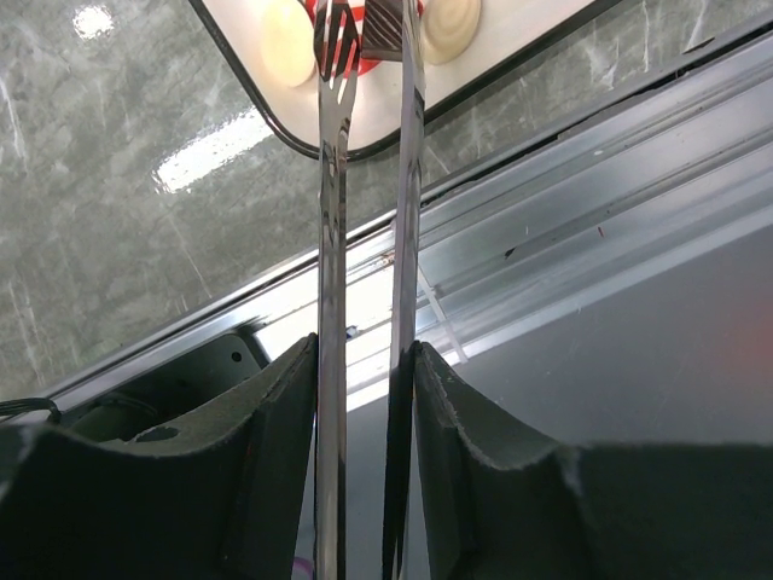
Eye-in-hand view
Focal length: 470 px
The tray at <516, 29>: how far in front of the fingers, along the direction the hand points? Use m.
0.162 meters
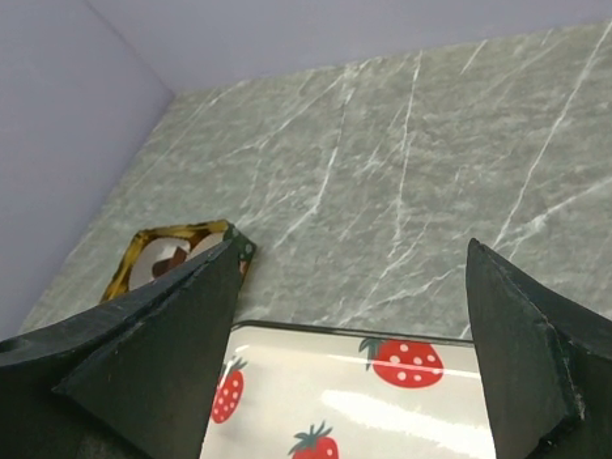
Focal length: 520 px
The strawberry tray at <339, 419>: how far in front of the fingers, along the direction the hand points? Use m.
0.048 meters
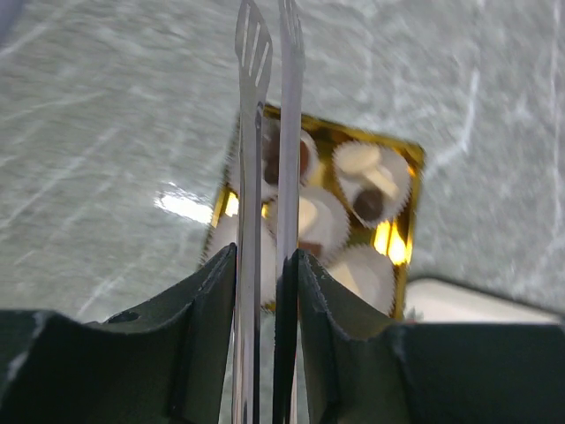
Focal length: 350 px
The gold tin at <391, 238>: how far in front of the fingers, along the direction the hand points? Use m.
0.104 meters
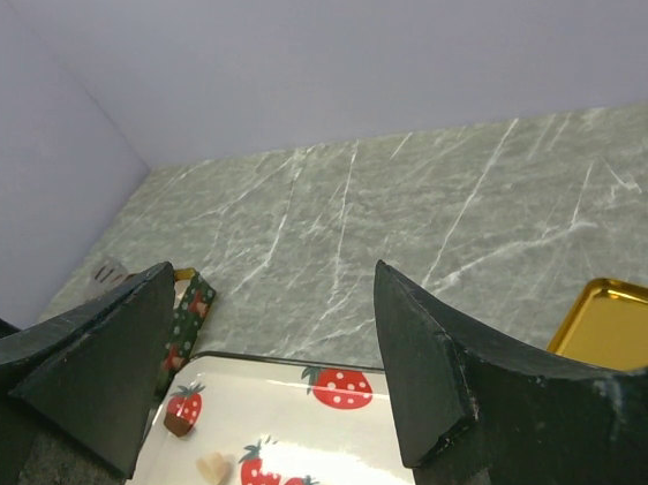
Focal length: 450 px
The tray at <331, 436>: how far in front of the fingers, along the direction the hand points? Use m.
0.036 meters
